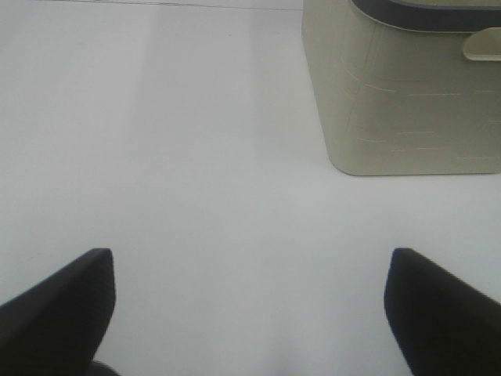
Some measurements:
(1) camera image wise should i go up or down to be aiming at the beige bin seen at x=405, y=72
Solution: up
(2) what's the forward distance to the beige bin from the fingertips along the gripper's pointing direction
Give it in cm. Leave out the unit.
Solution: 23.5
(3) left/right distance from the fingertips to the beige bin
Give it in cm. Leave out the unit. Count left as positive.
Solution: -13.5
